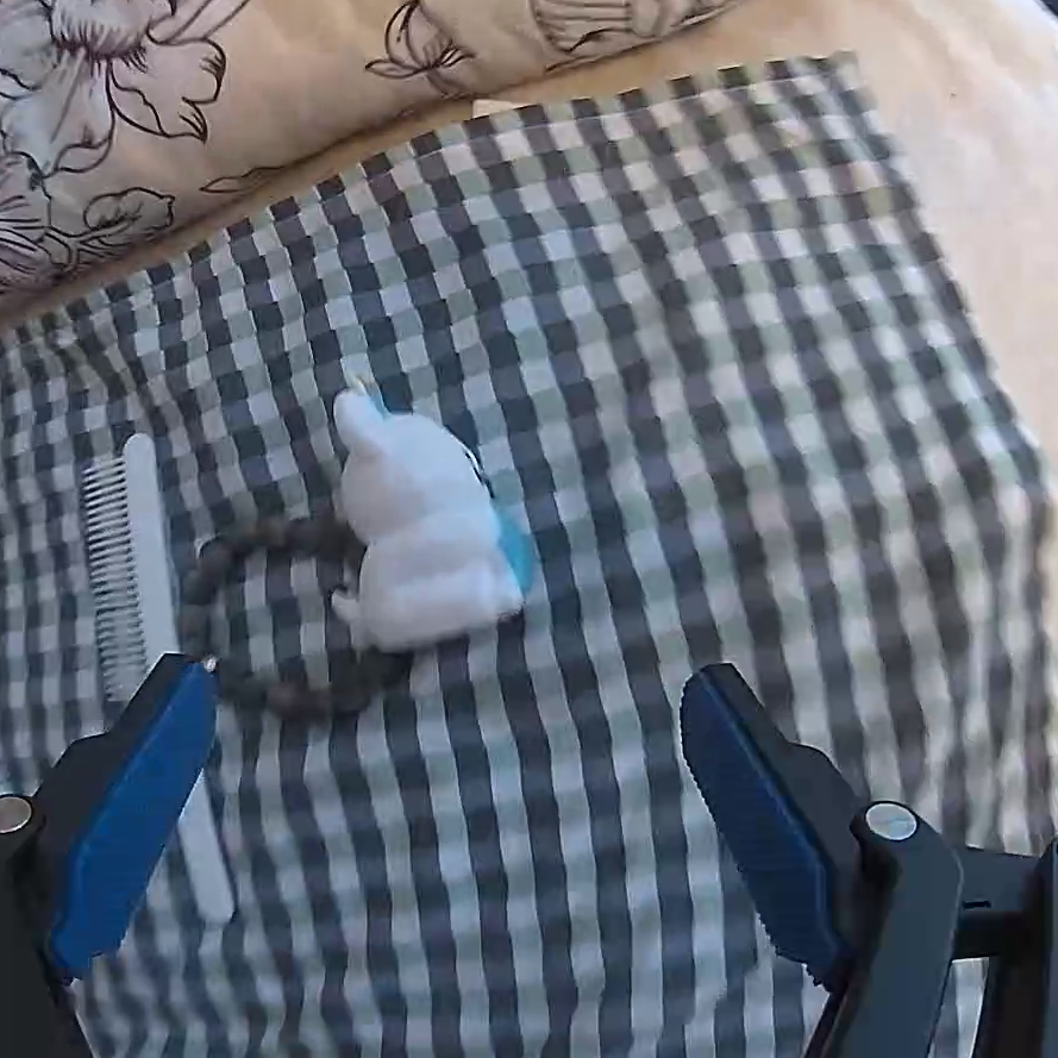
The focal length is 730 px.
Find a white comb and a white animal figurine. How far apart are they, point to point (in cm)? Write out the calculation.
White comb: at (124, 518), depth ≈ 24.6 cm
White animal figurine: at (448, 567), depth ≈ 21.0 cm
Offset in the image plane ≈ 11.8 cm
Depth offset = 24.6 - 21.0 = 3.6 cm
Straight-line distance = √(offset in the image plane² + depth offset²) = √(11.8² + 3.6²) = 12.3 cm
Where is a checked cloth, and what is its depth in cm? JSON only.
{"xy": [494, 981], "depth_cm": 19.4}
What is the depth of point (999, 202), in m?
0.233
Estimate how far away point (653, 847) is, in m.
0.196
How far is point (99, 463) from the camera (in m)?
0.253
